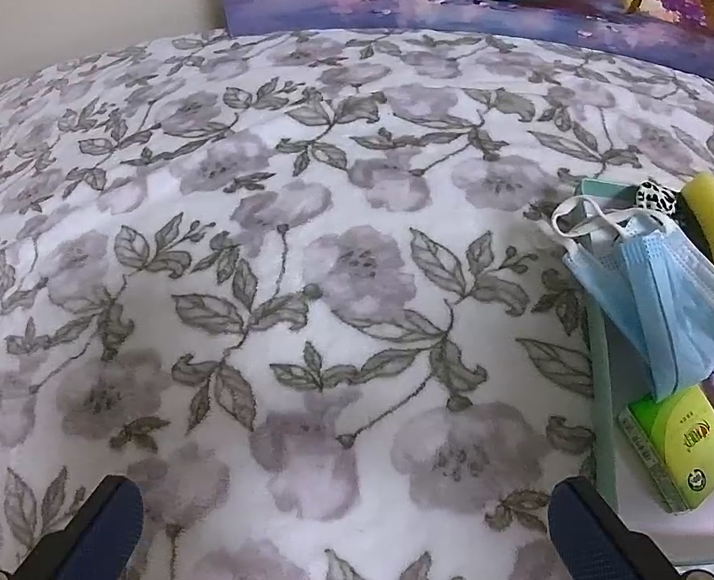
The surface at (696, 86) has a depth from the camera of 16.6 inches.
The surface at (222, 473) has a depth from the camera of 9.0 inches.
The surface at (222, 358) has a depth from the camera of 10.6 inches.
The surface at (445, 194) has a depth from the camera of 13.0 inches.
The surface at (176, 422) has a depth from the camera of 9.7 inches.
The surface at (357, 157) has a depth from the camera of 14.1 inches.
